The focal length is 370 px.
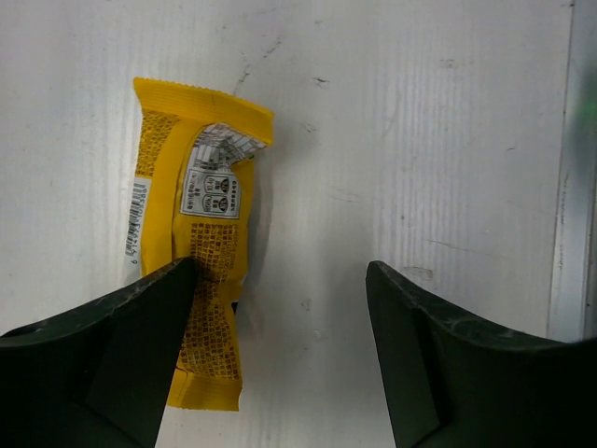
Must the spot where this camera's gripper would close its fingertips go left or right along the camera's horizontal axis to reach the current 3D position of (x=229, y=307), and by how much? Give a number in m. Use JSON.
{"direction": "left", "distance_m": 0.020}

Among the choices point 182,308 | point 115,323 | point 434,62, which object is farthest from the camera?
point 434,62

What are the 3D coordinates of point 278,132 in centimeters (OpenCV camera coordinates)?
(-0.6, -4.3, 16.4)

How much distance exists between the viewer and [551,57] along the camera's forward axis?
0.15m

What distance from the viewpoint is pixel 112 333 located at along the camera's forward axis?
0.09m

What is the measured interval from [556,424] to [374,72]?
5.78 inches

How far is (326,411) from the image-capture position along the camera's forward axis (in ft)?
0.54

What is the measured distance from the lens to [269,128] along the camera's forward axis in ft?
0.47

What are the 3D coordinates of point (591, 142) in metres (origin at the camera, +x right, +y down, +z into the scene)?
(0.129, -0.036, 0.156)

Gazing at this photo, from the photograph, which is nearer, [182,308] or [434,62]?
[182,308]

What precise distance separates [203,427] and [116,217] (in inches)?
4.19

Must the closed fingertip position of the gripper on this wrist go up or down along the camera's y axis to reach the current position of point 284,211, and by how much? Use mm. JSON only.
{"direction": "up", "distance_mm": 24}

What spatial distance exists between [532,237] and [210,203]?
13.8 centimetres

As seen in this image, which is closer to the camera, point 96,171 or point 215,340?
point 215,340

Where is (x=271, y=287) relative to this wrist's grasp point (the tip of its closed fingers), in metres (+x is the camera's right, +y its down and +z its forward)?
(-0.004, 0.010, 0.016)

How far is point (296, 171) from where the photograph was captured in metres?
0.16

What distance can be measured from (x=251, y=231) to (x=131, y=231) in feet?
0.17

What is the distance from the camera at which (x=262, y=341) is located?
16.7 centimetres

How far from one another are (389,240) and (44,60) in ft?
0.59

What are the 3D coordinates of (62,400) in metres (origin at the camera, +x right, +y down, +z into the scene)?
(-0.042, 0.032, 0.067)

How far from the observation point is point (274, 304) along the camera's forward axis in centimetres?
16.6

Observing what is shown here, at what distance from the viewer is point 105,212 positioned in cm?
17.0

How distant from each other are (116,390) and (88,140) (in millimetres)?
127

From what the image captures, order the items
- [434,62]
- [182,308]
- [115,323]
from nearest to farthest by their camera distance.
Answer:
[115,323] → [182,308] → [434,62]

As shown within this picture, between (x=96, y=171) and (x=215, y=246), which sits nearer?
(x=215, y=246)

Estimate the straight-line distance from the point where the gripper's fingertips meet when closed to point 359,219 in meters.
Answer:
0.04

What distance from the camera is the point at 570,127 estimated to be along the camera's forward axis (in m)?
0.16
